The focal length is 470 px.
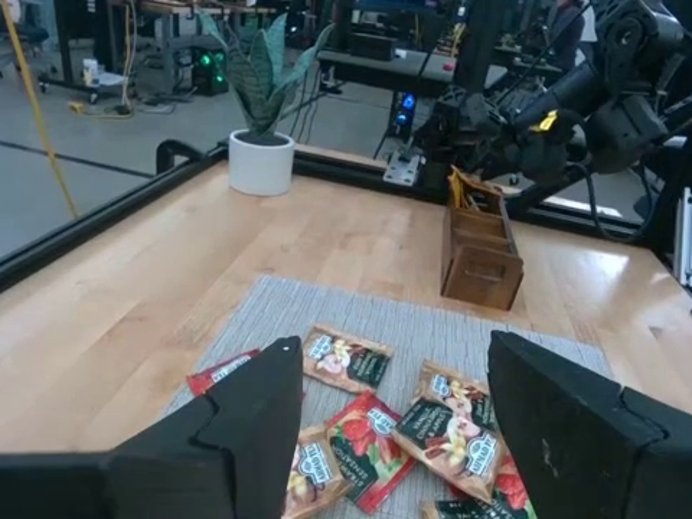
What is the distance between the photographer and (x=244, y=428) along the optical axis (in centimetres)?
6.5

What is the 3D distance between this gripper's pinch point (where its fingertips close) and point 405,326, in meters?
0.35

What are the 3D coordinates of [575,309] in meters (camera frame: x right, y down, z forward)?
(0.262, 0.057, 0.528)

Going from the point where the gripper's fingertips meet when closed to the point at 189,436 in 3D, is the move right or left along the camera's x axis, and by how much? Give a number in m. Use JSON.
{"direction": "left", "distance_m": 0.031}

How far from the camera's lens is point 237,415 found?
0.221ft

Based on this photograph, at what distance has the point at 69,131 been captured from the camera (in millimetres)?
3307

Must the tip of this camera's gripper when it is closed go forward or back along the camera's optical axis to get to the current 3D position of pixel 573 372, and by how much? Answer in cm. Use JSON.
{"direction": "back", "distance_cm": 2.9}

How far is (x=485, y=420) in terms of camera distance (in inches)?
13.27

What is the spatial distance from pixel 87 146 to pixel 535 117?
325.3 centimetres

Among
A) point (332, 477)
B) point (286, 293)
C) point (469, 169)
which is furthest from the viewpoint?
point (469, 169)

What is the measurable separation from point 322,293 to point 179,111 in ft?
13.61

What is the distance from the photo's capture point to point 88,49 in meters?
3.79

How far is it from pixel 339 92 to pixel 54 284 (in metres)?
1.08

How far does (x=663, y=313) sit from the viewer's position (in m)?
0.55

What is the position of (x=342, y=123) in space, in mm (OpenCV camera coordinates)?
(-26, -1002, 3451)

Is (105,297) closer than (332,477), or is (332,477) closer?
(332,477)

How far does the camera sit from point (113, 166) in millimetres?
2856

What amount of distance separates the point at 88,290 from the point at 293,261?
0.21 m

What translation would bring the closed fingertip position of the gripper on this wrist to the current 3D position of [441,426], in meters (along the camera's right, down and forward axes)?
(0.056, 0.095, 0.211)

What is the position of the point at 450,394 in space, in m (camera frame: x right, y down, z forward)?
(0.079, 0.102, 0.352)

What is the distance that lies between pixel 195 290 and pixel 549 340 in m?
0.35

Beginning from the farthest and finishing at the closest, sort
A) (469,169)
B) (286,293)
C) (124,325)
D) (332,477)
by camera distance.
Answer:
(469,169) → (286,293) → (124,325) → (332,477)

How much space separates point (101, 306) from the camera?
41.2cm

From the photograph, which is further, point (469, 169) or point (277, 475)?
point (469, 169)

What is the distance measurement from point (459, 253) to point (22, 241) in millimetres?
2142

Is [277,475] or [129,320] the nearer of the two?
[277,475]

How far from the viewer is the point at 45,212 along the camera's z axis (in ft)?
7.42
